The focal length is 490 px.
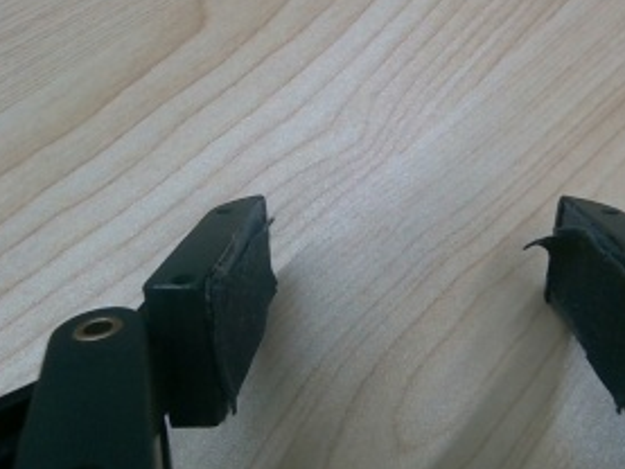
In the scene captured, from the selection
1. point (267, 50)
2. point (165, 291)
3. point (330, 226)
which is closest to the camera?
point (165, 291)

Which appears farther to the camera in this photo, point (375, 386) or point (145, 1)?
point (145, 1)

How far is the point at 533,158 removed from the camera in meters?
0.120

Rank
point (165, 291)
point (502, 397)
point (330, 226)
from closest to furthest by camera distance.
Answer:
point (165, 291) → point (502, 397) → point (330, 226)

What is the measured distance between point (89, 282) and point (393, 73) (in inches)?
3.73

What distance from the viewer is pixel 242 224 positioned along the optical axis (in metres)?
0.085

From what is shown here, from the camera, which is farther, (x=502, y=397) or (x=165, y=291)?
(x=502, y=397)

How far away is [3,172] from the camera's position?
0.439 feet

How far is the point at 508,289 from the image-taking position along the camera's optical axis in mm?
105

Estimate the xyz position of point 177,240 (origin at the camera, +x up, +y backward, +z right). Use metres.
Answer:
(-0.001, -0.119, -0.031)

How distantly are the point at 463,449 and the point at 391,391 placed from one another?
18mm

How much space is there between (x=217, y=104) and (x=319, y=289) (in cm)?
6.2

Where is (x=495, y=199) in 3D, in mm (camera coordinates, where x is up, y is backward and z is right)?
(9, -116, 45)

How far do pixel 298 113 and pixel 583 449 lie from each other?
0.340 ft

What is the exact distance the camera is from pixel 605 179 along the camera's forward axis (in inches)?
4.53

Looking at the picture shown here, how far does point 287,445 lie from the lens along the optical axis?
0.313 ft

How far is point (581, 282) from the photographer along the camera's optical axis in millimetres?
81

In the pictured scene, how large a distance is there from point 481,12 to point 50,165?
13.0 cm

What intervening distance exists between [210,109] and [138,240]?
4.1 centimetres

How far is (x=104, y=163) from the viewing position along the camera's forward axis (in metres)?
0.132

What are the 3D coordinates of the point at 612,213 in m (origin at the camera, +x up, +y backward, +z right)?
(0.004, -0.081, 0.054)

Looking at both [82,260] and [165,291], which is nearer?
[165,291]

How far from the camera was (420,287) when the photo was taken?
0.107 m
